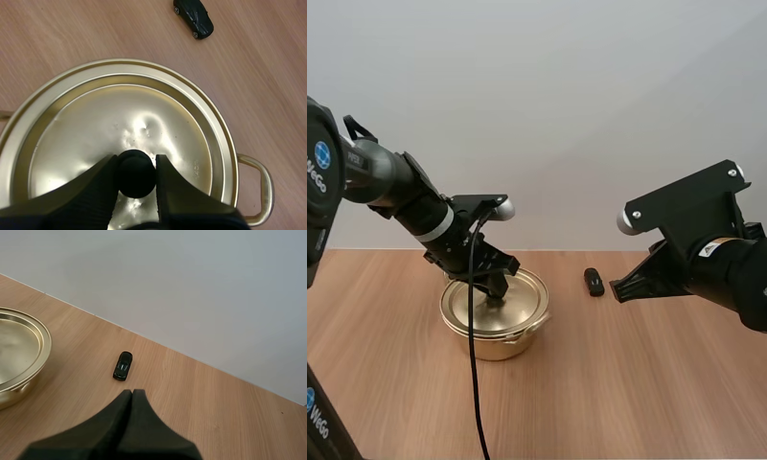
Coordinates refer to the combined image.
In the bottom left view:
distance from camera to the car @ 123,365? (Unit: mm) 375
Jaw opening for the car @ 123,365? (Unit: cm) 2.7
